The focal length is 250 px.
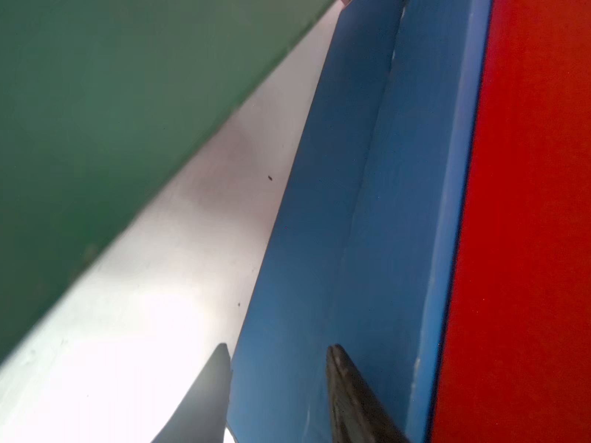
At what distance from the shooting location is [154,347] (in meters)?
0.14

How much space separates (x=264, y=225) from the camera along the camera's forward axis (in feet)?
0.60

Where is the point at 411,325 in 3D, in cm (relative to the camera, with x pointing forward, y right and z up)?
(9.0, 4.0, -3.4)

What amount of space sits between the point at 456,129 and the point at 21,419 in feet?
0.73

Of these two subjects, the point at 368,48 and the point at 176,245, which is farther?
the point at 368,48

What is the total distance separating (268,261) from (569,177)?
0.15 meters

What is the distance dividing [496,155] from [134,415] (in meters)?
0.21

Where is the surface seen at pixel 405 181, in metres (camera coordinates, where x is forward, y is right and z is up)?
(0.113, 0.048, 0.016)

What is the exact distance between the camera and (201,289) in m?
0.15

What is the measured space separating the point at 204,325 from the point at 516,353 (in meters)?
0.15

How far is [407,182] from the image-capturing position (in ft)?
0.37

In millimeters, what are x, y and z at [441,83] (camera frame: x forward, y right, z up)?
(116, 65, 58)

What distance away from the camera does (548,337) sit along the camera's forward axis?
0.07 meters

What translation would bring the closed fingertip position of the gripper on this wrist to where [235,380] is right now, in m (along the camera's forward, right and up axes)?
(0.060, -0.031, -0.045)

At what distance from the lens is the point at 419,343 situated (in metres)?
0.09

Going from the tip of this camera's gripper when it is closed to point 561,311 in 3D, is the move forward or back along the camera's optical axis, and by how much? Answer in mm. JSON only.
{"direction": "back", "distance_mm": 21}

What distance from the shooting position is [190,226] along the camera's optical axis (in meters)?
0.15

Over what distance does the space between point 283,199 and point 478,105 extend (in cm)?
12.3

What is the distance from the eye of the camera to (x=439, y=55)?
4.84 inches

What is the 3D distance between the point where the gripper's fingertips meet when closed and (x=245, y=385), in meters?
0.07

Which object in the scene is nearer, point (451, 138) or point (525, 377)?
point (525, 377)

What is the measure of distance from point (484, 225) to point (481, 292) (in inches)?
0.89

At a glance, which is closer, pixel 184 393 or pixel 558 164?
pixel 558 164

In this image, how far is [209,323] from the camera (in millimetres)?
158

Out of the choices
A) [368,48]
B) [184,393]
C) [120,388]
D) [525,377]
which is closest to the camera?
[525,377]

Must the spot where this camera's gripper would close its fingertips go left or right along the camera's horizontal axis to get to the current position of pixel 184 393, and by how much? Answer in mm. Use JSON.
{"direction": "left", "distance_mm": 60}

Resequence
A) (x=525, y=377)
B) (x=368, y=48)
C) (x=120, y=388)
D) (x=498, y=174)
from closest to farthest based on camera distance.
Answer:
1. (x=525, y=377)
2. (x=498, y=174)
3. (x=120, y=388)
4. (x=368, y=48)
